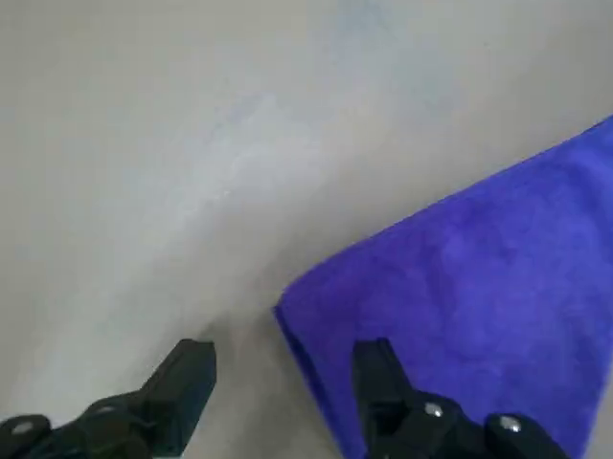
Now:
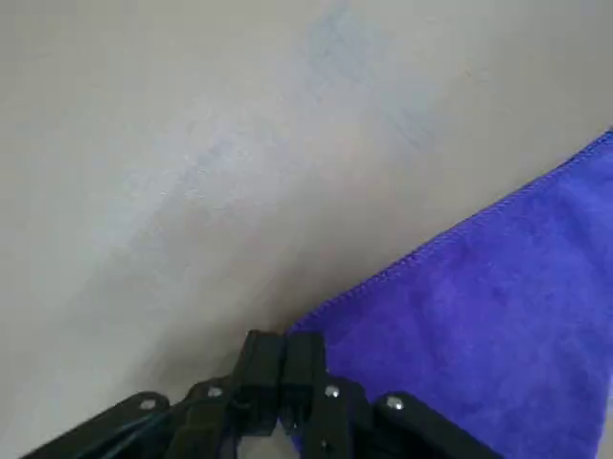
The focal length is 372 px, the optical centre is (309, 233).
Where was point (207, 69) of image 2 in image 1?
[242, 32]
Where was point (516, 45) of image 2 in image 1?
[535, 18]
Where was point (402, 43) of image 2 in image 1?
[423, 14]
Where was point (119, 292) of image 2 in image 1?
[155, 225]
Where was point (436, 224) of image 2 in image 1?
[446, 184]
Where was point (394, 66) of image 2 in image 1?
[413, 35]
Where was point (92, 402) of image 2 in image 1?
[127, 320]
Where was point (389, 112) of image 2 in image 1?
[407, 77]
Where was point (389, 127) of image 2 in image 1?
[406, 91]
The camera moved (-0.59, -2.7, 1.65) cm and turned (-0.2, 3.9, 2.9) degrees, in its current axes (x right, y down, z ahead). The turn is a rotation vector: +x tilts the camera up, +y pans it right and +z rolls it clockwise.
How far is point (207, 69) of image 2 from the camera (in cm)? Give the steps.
Match in image 1: (242, 32)
Lens distortion: small
Without the rotation = (242, 32) rotated by (0.2, -3.9, -2.9) degrees = (205, 31)
Shift in y = 31 - 69 = -38 px
Pixels from centre = 31 - 233 = -202 px
Depth = (focal length × move down - pixels from centre × move ahead) / shift = (372 × (-2.7) - (-202) × 1.65) / (-38) = (-1004.4 - (-333.3)) / (-38) = -671.1 / (-38) = 17.7 cm
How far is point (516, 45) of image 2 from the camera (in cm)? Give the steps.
Match in image 1: (535, 18)
Lens distortion: small
Without the rotation = (535, 18) rotated by (0.2, -3.9, -2.9) degrees = (491, 14)
Shift in y = 14 - 45 = -31 px
Pixels from centre = 14 - 233 = -219 px
Depth = (focal length × move down - pixels from centre × move ahead) / shift = (372 × (-2.7) - (-219) × 1.65) / (-31) = (-1004.4 - (-361.35)) / (-31) = -643.05 / (-31) = 20.7 cm
